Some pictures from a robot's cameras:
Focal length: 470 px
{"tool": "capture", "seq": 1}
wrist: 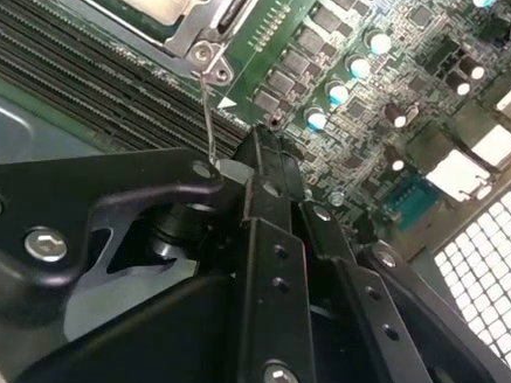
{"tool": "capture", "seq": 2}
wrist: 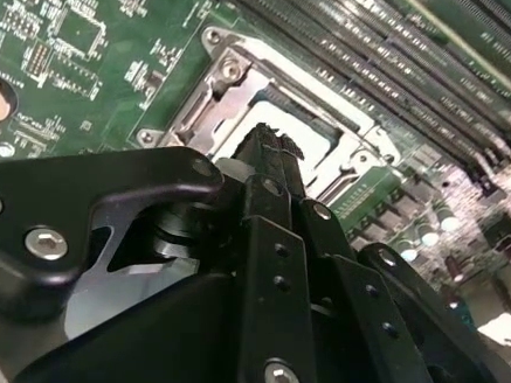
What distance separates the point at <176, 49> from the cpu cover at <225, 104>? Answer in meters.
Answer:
Roughly 0.029 m in a straight line.
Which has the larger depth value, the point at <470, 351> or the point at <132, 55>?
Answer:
The point at <132, 55> is further away.
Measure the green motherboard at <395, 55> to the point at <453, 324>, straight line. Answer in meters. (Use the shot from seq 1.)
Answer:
They're about 0.129 m apart.
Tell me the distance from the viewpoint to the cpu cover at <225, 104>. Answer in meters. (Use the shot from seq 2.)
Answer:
I'd say 0.189 m.
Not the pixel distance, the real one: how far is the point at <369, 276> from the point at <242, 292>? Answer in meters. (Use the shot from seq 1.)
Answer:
It's about 0.033 m.
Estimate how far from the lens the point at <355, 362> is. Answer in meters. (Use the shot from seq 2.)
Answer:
It's 0.080 m away.
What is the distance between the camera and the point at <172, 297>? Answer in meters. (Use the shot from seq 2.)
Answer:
Approximately 0.078 m.
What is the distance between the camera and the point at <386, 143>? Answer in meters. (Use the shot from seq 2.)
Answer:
It's about 0.206 m away.
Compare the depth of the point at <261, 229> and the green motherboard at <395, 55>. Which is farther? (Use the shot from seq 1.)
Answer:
Farther: the green motherboard at <395, 55>
